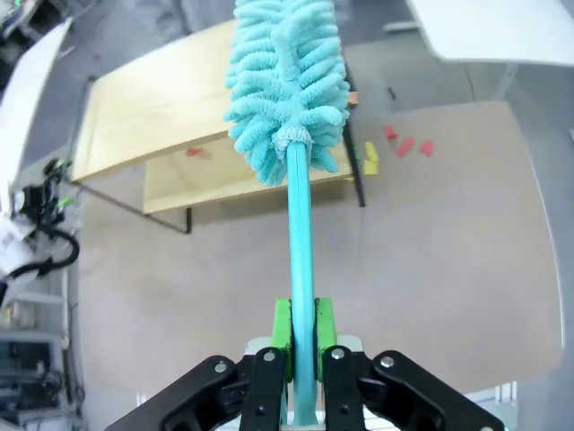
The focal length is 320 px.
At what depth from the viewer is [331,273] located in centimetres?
61.9

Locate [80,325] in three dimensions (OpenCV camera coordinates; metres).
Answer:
(-0.584, 0.293, 0.762)

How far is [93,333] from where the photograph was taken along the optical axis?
2.433 feet

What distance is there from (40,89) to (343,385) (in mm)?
1873

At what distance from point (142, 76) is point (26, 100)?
1.51 metres

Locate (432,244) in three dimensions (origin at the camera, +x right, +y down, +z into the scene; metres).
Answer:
(0.283, 0.043, 0.576)

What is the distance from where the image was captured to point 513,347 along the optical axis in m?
0.48

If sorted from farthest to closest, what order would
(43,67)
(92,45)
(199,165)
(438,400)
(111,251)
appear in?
(92,45), (43,67), (111,251), (199,165), (438,400)

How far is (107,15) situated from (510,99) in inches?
165.04

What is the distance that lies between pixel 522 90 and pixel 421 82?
64.3cm

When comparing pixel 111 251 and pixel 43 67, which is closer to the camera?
pixel 111 251

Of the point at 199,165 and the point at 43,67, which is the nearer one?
the point at 199,165

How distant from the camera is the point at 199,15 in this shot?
59.9cm

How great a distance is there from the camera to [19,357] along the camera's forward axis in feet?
4.77

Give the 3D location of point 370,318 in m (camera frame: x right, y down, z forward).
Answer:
(0.161, 0.180, 0.576)

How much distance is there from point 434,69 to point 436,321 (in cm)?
160.8

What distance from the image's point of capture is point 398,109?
1589 mm

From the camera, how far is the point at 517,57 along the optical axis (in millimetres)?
616

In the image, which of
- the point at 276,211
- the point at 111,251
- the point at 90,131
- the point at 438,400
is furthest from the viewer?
the point at 111,251

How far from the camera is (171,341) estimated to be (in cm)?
67.5

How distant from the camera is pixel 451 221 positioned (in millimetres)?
576

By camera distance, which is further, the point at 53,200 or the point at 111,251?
the point at 111,251

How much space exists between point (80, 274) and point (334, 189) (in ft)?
2.43
